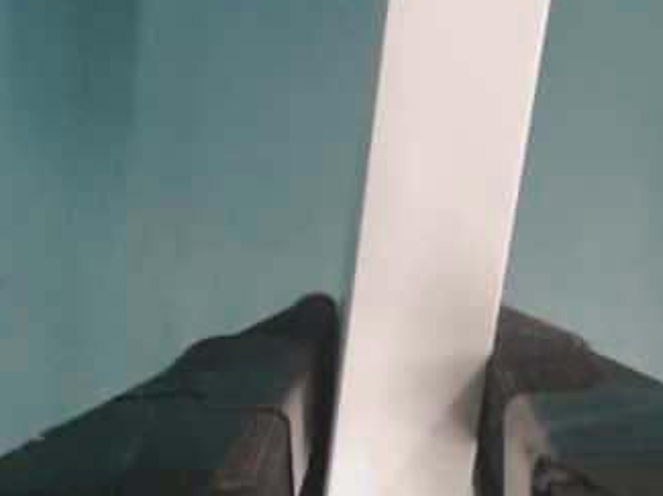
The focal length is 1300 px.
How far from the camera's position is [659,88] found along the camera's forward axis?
0.346 m

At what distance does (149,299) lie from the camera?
364 mm

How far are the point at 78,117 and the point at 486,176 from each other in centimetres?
24.3

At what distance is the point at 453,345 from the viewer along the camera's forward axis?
0.423ft

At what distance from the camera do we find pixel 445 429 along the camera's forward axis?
132 mm

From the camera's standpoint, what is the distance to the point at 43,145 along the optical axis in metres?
0.353

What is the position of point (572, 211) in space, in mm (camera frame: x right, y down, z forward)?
(66, -10, 356)

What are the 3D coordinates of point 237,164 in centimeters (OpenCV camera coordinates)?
(-2.5, -2.3, 35.3)

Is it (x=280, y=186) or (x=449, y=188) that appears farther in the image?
(x=280, y=186)

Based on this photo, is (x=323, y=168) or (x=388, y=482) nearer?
(x=388, y=482)

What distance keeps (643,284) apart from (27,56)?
178 millimetres

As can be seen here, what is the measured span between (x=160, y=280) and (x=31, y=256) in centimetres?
3.6

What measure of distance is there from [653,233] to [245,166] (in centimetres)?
11.4

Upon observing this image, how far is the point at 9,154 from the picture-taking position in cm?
35.4

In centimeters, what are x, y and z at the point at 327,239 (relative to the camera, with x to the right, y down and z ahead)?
(-0.1, -0.2, 35.9)

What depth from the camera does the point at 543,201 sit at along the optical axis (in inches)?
13.98

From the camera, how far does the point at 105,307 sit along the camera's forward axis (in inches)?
14.39

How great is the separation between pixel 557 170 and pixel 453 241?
0.233 metres

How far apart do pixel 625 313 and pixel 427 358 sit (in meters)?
0.245

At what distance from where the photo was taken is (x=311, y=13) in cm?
34.1

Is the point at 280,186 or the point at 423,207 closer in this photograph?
the point at 423,207
